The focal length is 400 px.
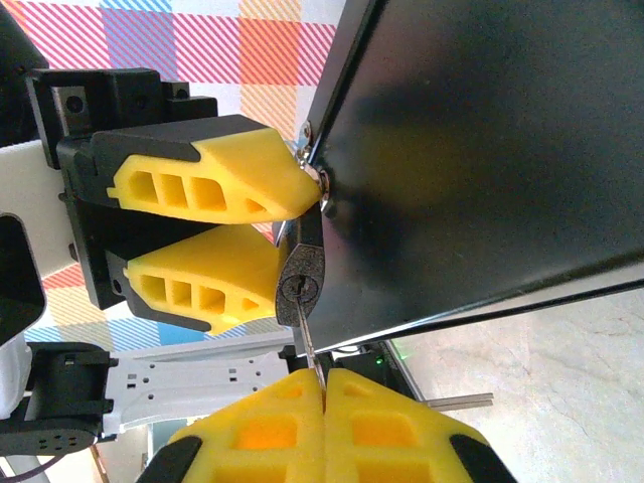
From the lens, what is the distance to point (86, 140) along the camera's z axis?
0.134 metres

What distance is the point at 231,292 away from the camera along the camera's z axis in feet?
0.447

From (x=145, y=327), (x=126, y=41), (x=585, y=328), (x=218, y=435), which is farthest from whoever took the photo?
(x=145, y=327)

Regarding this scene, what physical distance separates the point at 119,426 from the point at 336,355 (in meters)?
0.273

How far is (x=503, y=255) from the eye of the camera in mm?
62

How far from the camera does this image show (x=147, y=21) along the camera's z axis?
52.0 cm

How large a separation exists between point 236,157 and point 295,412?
0.252 ft

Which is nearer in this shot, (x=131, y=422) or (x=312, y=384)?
(x=312, y=384)

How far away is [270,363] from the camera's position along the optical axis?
0.480m

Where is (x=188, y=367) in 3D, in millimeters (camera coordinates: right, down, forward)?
(-145, 141, 445)

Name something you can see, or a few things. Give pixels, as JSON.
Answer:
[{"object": "thin silvery key", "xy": [310, 347]}]

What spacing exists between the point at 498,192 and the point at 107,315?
0.819 m

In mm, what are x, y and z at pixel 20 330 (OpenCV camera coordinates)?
(-101, 30, 133)

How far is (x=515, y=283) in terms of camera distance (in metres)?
0.060

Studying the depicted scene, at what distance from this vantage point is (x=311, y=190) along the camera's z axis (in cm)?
12.9

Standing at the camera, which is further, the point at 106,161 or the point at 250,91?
the point at 250,91

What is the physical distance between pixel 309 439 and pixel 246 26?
602 millimetres

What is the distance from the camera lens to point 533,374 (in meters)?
0.287
